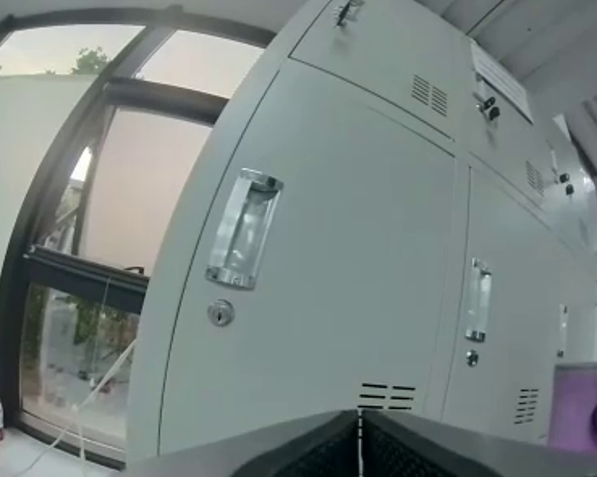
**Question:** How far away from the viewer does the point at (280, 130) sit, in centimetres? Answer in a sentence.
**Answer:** Seen from the camera, the point at (280, 130) lies at a depth of 26.0 centimetres.

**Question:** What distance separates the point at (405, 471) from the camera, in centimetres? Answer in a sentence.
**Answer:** Relative to the camera, the point at (405, 471) sits at a depth of 5.3 centimetres.

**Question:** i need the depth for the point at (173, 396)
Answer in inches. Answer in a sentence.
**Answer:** Relative to the camera, the point at (173, 396) sits at a depth of 6.8 inches.

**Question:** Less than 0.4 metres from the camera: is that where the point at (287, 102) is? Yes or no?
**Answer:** Yes.

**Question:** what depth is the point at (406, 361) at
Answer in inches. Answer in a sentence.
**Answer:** Seen from the camera, the point at (406, 361) lies at a depth of 8.4 inches.

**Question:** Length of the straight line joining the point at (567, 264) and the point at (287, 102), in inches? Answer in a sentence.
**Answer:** The estimated distance from the point at (287, 102) to the point at (567, 264) is 24.1 inches.

